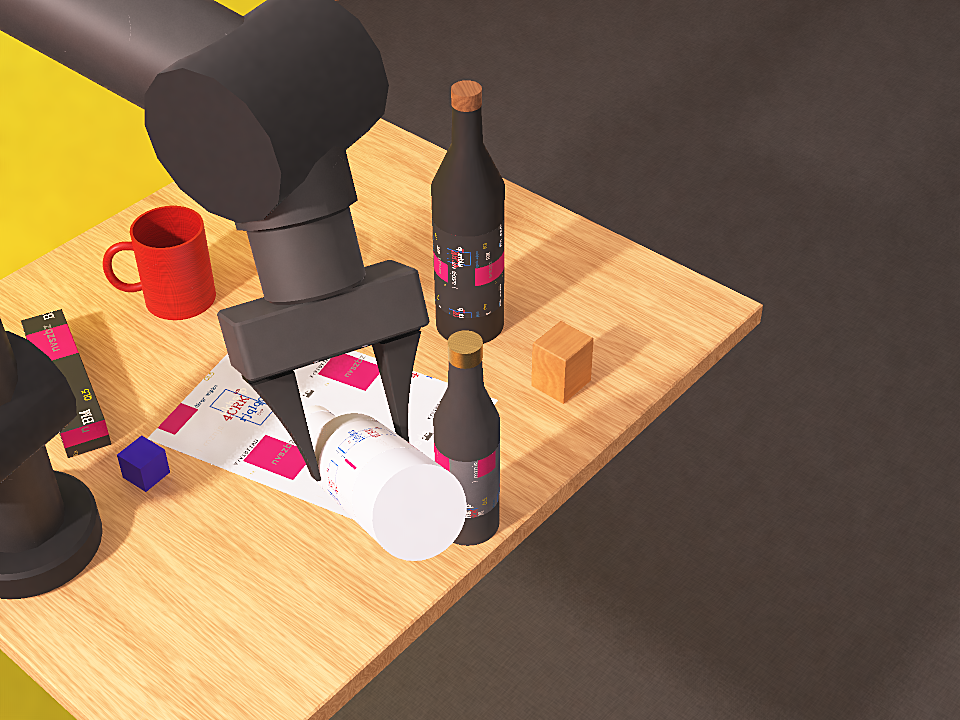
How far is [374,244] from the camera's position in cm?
164.7

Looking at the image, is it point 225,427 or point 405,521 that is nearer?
point 405,521

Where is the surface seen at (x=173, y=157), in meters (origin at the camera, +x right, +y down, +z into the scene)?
(-0.189, -0.125, 0.847)

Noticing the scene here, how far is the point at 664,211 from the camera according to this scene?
3.165 m

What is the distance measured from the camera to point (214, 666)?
1203 mm

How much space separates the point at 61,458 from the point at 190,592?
0.758 ft

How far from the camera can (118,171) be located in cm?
166.7

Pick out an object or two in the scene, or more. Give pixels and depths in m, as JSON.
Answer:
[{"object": "mug", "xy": [169, 270], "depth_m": 1.499}, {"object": "bottle", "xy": [470, 438], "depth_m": 1.207}]

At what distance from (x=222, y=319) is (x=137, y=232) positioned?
0.689 meters

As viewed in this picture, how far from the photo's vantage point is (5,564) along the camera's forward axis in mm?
1244

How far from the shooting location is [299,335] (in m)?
0.865

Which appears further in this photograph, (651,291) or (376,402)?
(651,291)

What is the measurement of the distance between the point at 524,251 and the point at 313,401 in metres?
0.341

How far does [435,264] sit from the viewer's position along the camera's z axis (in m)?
1.466

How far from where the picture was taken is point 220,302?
156.9 centimetres

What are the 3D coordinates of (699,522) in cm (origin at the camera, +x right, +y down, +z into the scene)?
(39.4, 29.2, 247.2)

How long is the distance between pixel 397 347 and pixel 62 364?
2.146 ft

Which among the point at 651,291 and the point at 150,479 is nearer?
the point at 150,479
